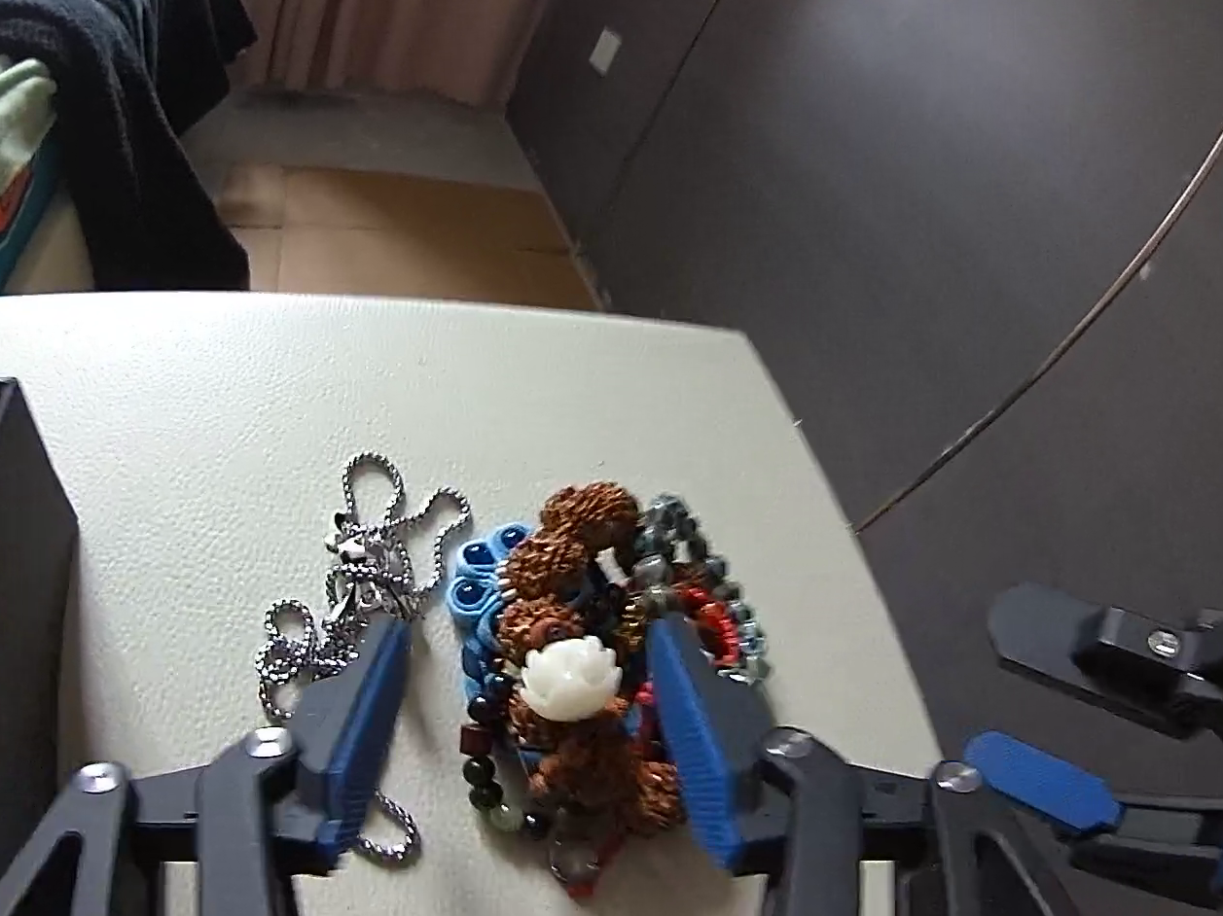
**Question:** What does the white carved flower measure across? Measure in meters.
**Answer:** 0.019 m

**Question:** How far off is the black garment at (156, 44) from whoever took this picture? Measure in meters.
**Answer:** 0.525 m

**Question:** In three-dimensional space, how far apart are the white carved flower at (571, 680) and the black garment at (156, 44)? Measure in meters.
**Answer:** 0.887 m

